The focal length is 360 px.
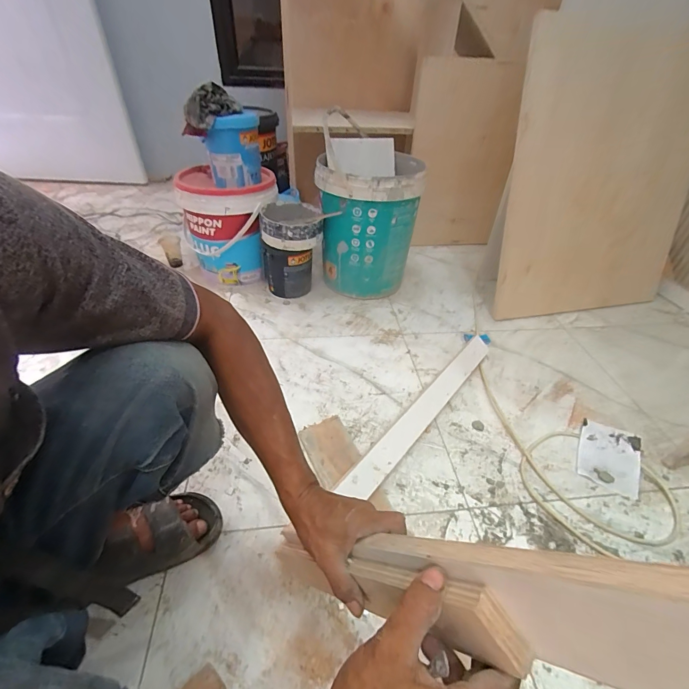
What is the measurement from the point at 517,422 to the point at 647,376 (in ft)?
1.400

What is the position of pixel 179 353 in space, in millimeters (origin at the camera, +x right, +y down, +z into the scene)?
(-155, 9, 335)

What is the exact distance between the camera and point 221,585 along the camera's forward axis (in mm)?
528

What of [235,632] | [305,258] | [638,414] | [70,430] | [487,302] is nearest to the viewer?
[70,430]

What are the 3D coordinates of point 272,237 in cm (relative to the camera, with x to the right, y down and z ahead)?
(-19.4, -28.9, 96.3)

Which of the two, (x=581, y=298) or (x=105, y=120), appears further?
(x=105, y=120)

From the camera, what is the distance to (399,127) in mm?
1182

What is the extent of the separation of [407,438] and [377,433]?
6.8 cm

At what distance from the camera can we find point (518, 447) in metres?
0.735

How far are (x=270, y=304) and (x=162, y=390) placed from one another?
31.29 inches

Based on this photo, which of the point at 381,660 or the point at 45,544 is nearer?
the point at 381,660

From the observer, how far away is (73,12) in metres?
1.364

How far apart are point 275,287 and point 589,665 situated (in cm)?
103.6

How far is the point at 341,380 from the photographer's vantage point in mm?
858

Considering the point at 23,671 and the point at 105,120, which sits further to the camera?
the point at 105,120

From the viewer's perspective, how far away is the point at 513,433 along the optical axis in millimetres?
762

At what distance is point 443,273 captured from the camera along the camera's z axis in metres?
1.298

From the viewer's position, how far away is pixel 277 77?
5.258ft

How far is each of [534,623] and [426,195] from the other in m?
1.539

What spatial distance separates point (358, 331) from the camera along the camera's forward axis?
999mm

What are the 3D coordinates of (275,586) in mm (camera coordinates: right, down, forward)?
(-103, 361, 531)

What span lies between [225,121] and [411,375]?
0.781 metres

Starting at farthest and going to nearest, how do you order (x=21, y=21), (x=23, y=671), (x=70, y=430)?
(x=21, y=21) > (x=70, y=430) > (x=23, y=671)
